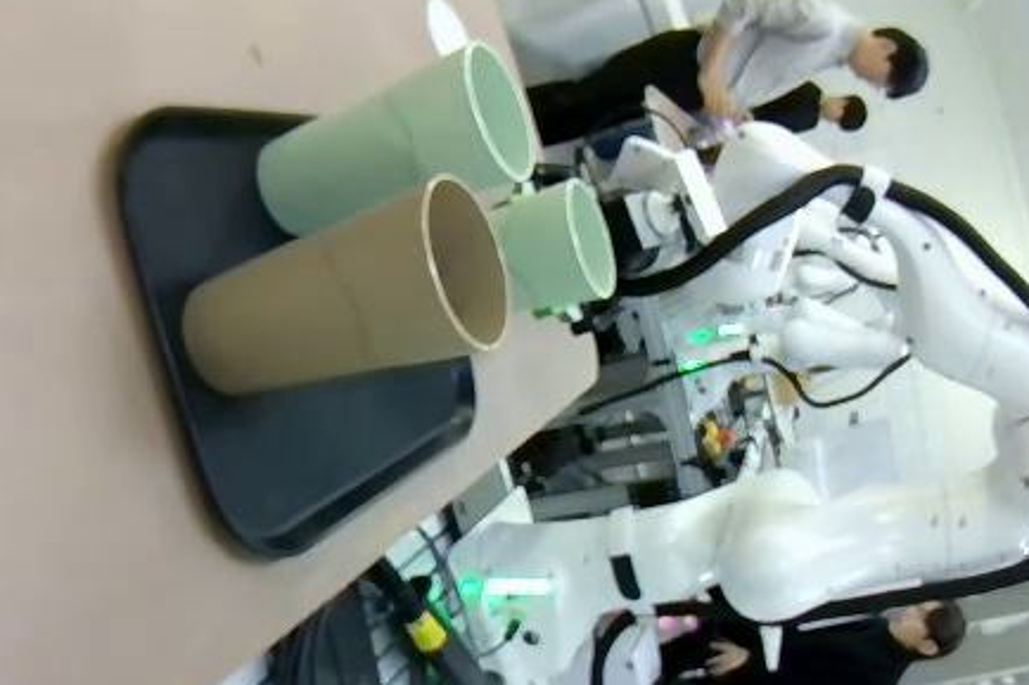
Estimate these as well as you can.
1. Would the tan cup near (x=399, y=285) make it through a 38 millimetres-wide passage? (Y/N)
N
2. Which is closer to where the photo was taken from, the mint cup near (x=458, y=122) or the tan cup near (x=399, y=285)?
That would be the tan cup.
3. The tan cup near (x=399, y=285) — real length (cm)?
I'd put the tan cup near (x=399, y=285) at 17.0 centimetres.
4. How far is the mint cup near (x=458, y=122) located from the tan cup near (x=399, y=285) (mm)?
Looks like 131 millimetres.
